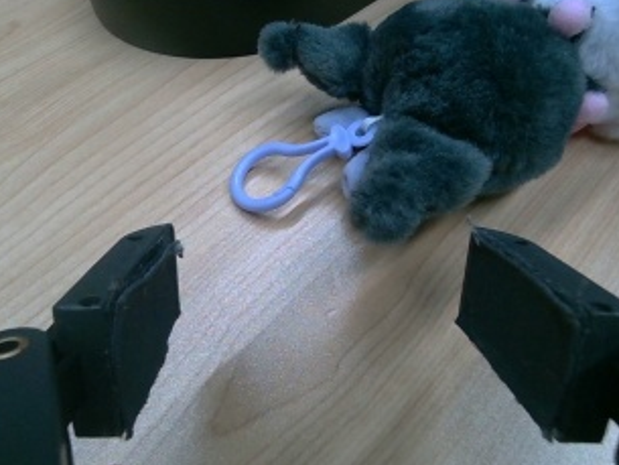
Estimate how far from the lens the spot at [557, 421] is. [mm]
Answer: It's about 73 mm away.
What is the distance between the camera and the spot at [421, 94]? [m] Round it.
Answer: 0.13 m.
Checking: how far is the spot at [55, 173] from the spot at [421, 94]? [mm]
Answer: Around 132 mm, point to point.
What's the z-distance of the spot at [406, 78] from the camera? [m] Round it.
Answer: Its depth is about 0.13 m.
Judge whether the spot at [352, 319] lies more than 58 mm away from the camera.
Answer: yes
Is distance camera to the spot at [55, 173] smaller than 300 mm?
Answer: yes
